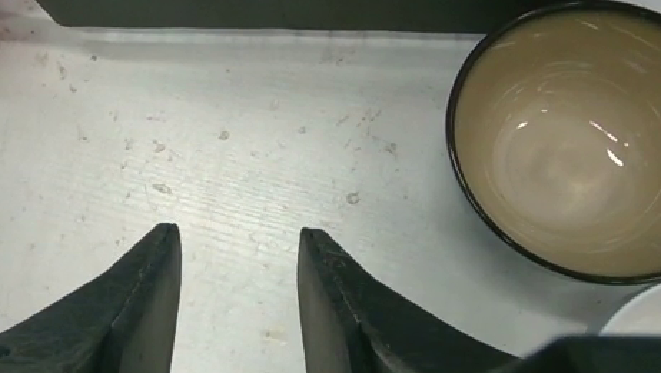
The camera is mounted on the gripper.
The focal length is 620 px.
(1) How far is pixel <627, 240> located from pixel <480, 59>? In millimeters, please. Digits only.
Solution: 103
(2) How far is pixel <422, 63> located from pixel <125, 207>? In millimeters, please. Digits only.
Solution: 183
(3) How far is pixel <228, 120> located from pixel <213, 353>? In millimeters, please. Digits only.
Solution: 125
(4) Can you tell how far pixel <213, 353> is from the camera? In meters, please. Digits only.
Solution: 0.315
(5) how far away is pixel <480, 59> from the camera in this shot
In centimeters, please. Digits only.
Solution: 28.1
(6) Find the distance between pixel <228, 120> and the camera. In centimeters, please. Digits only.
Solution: 34.3
